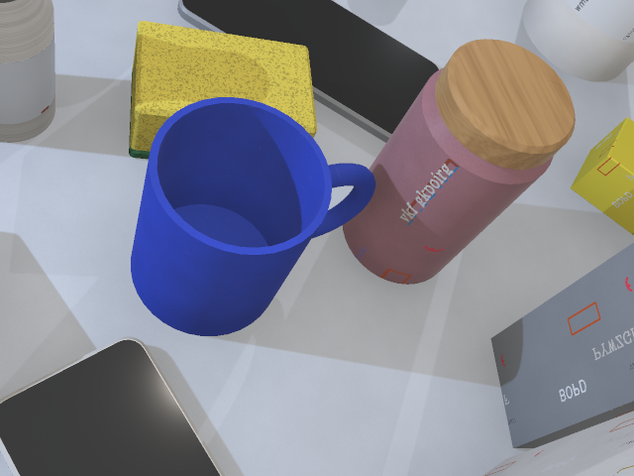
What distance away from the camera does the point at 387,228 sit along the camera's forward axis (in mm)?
327

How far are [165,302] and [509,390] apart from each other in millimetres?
175

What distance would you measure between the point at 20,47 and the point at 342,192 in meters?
0.176

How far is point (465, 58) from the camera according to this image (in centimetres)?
27.6

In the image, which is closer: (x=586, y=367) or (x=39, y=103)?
(x=586, y=367)

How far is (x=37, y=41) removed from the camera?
28.9 cm

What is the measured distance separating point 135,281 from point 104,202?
46mm

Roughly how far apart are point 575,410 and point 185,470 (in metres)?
0.167

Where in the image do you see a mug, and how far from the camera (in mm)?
[235,200], 343 mm

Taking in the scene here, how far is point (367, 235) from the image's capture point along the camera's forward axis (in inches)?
13.47

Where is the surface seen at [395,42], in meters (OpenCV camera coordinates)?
(0.050, -0.124, 0.442)

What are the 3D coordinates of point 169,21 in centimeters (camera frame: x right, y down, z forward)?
(-8.5, -12.6, 40.3)

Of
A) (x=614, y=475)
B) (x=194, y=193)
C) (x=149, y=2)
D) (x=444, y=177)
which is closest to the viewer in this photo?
(x=614, y=475)

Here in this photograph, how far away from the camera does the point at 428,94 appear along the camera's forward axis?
11.25 inches

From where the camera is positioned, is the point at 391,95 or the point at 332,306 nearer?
the point at 332,306

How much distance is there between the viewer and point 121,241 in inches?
12.96

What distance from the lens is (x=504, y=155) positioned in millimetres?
266

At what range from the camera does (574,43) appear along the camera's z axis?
0.475m
